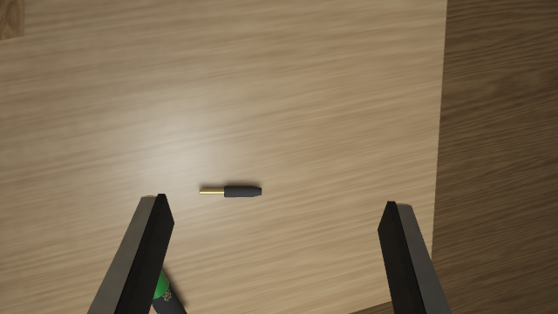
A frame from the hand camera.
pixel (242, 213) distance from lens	27.5 centimetres
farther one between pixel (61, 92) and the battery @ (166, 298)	the battery @ (166, 298)
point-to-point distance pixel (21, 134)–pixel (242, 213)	15.1 centimetres
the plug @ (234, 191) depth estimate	25.7 centimetres
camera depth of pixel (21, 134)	21.8 centimetres
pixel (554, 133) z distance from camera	116.3 centimetres
